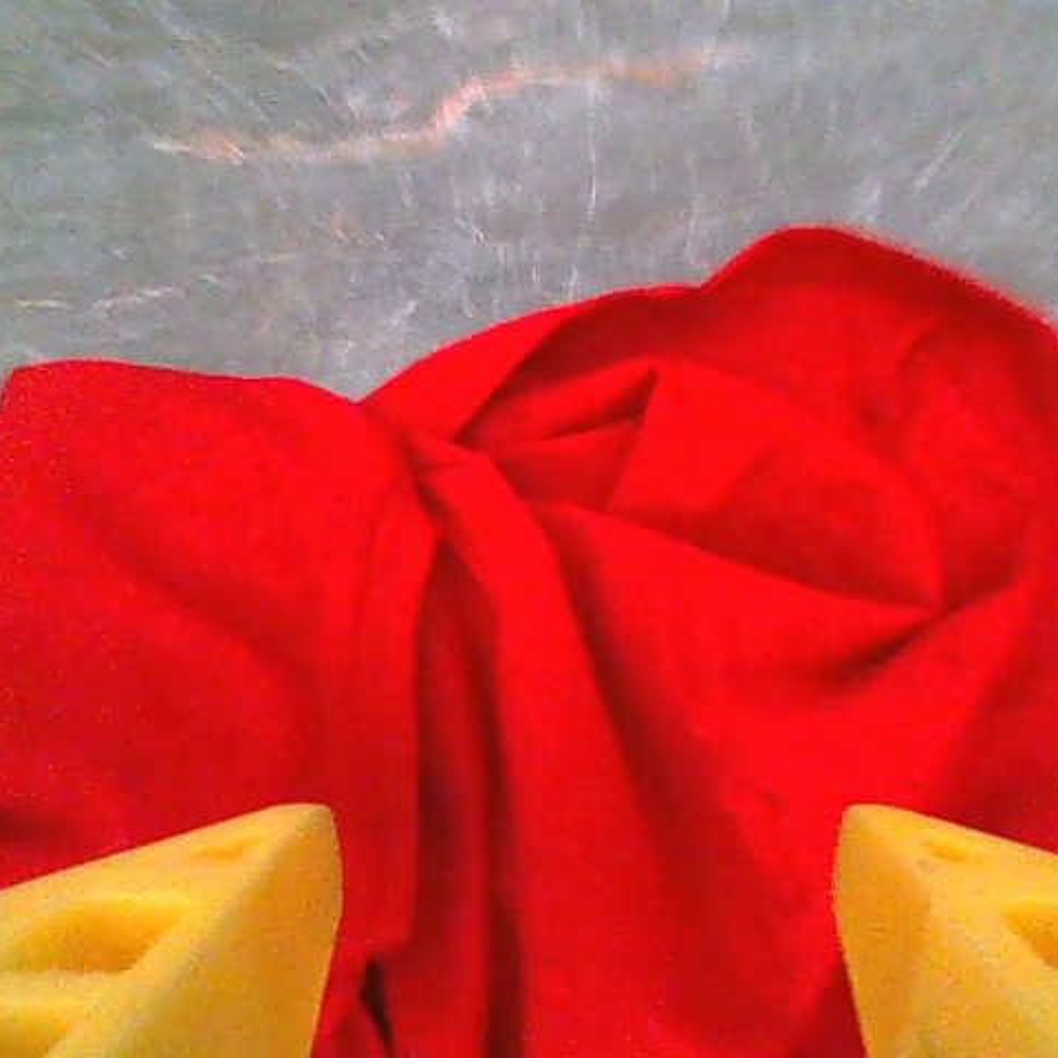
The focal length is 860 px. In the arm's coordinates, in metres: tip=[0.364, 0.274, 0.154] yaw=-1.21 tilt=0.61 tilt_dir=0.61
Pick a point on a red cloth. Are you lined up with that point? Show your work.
Red cloth: at (668, 574)
Where the gripper would land if it went straight down: (662, 742)
Error right in the image ≈ 0.001 m
Error up in the image ≈ 0.038 m
Image right, in the arm's axes = (cos(yaw), sin(yaw)) = (cos(-1.21), sin(-1.21)) = (0.353, -0.936)
Image up, in the arm's axes = (-sin(yaw), cos(yaw)) = (0.936, 0.353)
Move = error right * image right + error up * image up = 0.001 * (0.353, -0.936) + 0.038 * (0.936, 0.353) = (0.036, 0.012) m
Target = tip + move = (0.364, 0.274) + (0.036, 0.012) = (0.400, 0.286) m
Distance to move = sqrt(0.036^2 + 0.012^2) = 0.038 m
Lined up (within 0.02 m)? 0.038 >= 0.02, so no
